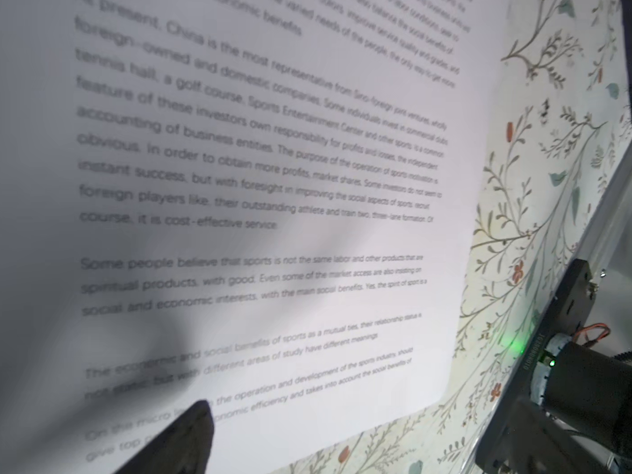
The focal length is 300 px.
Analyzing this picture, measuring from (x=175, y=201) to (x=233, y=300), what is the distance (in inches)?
1.46

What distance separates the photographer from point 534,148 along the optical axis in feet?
0.617

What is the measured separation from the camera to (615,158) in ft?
0.840

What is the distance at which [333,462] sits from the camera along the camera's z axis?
151 millimetres

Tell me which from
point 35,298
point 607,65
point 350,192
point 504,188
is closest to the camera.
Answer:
point 35,298

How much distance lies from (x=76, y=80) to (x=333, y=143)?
0.076m

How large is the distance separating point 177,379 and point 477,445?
23.5 cm

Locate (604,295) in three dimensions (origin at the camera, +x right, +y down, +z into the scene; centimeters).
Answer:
(33.9, 6.4, 30.5)

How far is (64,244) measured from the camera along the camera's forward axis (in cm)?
9.2

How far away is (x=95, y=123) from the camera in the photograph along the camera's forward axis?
0.090 m

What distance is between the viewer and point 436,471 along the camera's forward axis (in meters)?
0.198

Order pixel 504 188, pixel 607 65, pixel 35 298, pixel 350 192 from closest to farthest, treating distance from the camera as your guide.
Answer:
pixel 35 298, pixel 350 192, pixel 504 188, pixel 607 65

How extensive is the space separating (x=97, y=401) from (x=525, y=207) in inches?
9.60

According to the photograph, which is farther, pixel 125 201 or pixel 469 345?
pixel 469 345

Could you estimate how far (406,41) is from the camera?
0.129 metres

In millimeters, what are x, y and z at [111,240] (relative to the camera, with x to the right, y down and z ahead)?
(-57, 1, 96)

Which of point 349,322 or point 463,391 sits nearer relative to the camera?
point 349,322

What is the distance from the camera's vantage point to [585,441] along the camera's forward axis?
24.6 centimetres

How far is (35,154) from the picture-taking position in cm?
8.6

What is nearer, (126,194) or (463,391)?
(126,194)

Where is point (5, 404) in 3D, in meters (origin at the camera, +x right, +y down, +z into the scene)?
(-0.081, 0.042, 0.092)

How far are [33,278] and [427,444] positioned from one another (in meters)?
0.212

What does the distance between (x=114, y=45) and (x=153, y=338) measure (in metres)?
0.079
